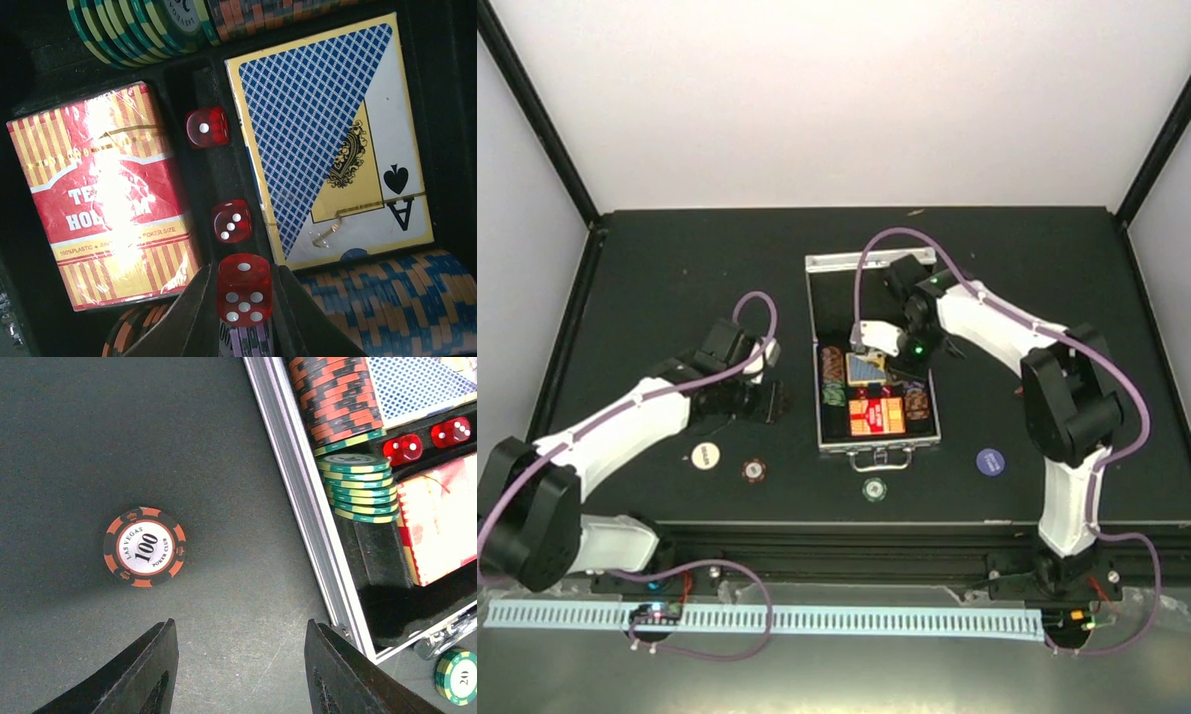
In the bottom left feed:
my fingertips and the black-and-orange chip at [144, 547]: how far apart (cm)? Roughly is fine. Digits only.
7

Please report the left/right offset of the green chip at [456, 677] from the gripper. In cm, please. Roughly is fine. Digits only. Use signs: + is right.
16

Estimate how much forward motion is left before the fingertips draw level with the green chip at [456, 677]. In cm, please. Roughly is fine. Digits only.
8

